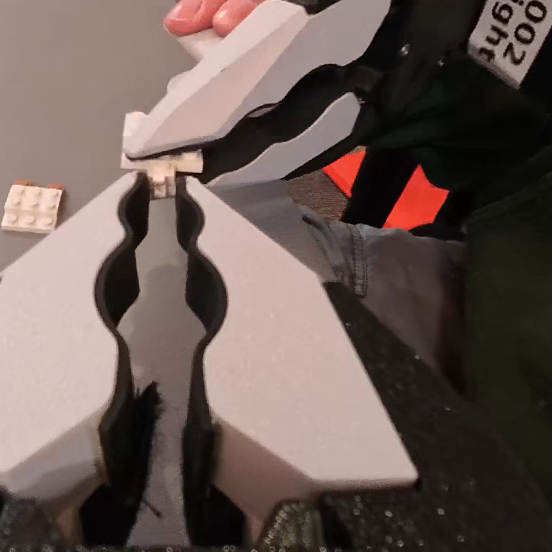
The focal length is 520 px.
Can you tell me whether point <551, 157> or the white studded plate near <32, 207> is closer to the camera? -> the white studded plate near <32, 207>
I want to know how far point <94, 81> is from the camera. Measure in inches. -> approximately 12.1 in
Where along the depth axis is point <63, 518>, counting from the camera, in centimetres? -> approximately 7.1 cm
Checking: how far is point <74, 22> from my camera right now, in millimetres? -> approximately 352 mm
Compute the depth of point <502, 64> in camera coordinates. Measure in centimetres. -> approximately 22.4 cm
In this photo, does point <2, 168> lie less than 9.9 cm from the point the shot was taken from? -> no
